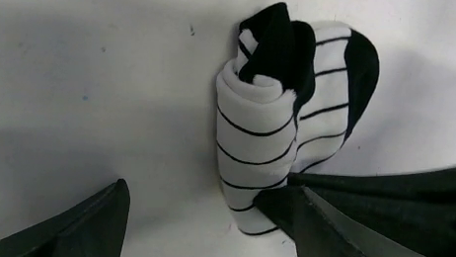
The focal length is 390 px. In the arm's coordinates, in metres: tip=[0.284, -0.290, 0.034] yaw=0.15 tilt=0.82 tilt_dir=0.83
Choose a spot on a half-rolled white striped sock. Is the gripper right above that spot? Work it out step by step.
Half-rolled white striped sock: at (261, 120)
Spot straight below the gripper: (176, 171)
Offset right in the picture ≈ 0.018 m
Offset up in the picture ≈ 0.029 m
Picture right, in the arm's axes = (cos(yaw), sin(yaw)) = (cos(0.15), sin(0.15)) = (0.989, 0.149)
Picture up, in the arm's axes = (-sin(yaw), cos(yaw)) = (-0.149, 0.989)
Move = offset right × picture right + offset up × picture up = 0.018 × (0.989, 0.149) + 0.029 × (-0.149, 0.989) = (0.013, 0.031) m
Goal = tip + move = (0.284, -0.290) + (0.013, 0.031) = (0.297, -0.259) m
Distance to move = √(0.013² + 0.031²) = 0.034 m
Lined up (within 0.02 m)? 0.034 ≥ 0.02, so no
